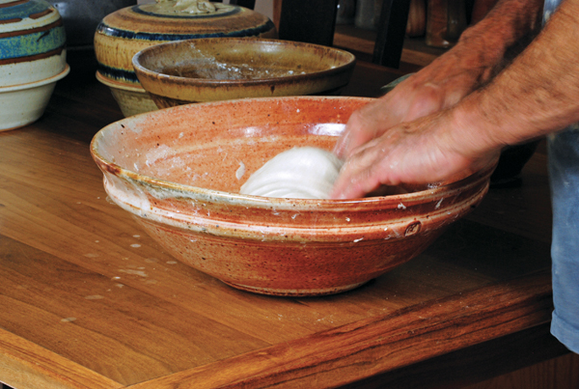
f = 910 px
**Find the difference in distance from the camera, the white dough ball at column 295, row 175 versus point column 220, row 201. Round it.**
16 cm

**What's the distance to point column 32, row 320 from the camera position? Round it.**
86 cm

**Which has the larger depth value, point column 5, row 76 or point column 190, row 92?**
Point column 5, row 76

